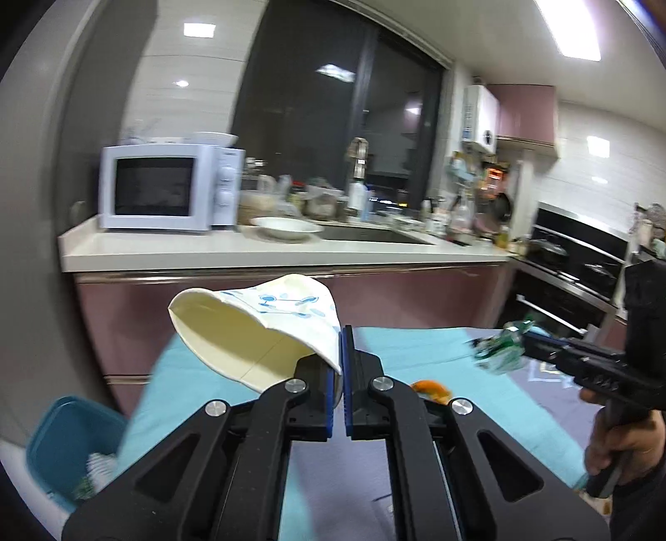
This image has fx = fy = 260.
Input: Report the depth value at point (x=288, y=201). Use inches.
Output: 48.3
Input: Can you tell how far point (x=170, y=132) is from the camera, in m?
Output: 0.804
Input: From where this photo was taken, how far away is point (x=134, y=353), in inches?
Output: 20.5
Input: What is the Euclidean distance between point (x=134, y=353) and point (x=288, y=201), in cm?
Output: 96.3
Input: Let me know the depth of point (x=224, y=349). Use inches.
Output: 4.7
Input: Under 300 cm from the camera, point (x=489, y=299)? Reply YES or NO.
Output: YES
